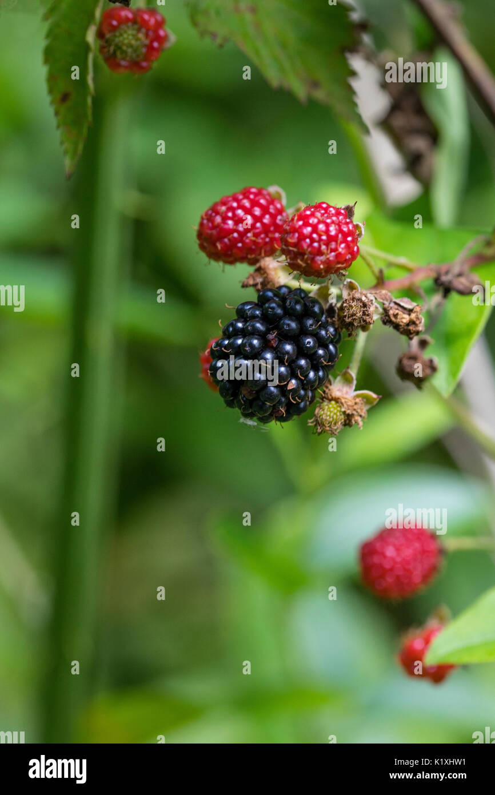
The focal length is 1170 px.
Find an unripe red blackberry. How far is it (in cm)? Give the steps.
Position in the image: (242, 226)
Opposite edges: (199, 246), (283, 207)
Span in pixels = √((283 - 199)² + (246 - 207)²) = 93 px
Real span ≈ 1.4 cm
Distance from the camera = focal length · real span / span in pixels = 1170 · 1.4 / 93 = 17.6 cm
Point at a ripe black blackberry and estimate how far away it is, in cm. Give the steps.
Position in the image: (280, 346)
Opposite edges: (239, 409), (311, 298)
Span in pixels = √((311 - 239)² + (409 - 298)²) = 132 px
Real span ≈ 1.9 cm
Distance from the camera = focal length · real span / span in pixels = 1170 · 1.9 / 132 = 16.8 cm
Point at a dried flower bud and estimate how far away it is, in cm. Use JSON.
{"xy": [342, 405], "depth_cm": 17.0}
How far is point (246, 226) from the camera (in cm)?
17.4
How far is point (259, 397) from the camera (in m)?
0.162
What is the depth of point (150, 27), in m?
0.180
